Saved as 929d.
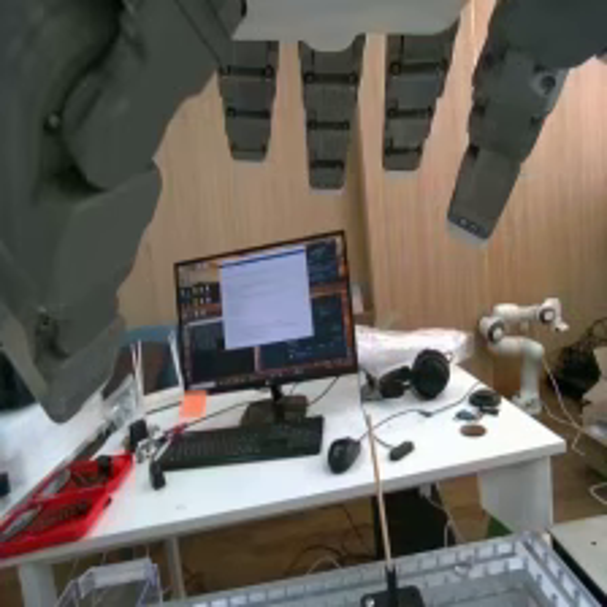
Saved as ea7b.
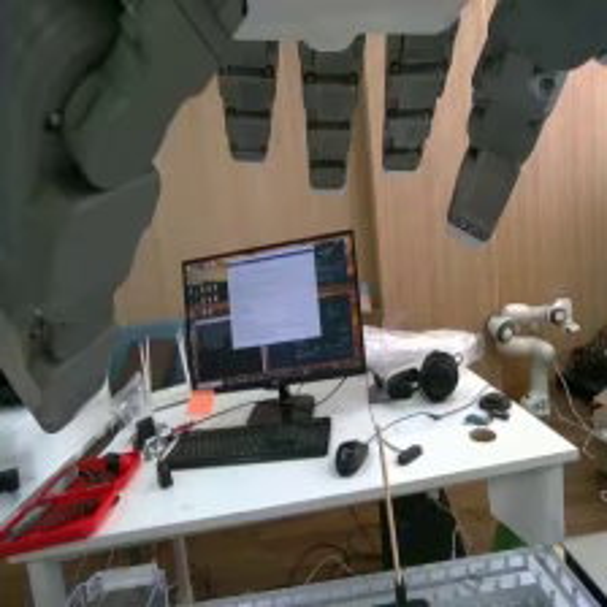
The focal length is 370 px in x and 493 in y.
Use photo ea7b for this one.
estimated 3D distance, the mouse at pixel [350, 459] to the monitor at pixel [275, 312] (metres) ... 0.43
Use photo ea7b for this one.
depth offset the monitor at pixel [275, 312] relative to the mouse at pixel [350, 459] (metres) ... 0.31
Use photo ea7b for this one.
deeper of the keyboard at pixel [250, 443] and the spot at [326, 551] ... spot at [326, 551]
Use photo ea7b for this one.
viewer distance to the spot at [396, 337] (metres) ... 1.15
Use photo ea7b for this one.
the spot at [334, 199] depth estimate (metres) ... 2.76
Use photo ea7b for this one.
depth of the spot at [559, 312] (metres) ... 2.43
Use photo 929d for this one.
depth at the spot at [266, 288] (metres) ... 1.12
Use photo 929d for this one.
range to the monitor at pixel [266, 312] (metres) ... 1.12
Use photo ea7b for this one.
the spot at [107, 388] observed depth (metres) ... 1.37
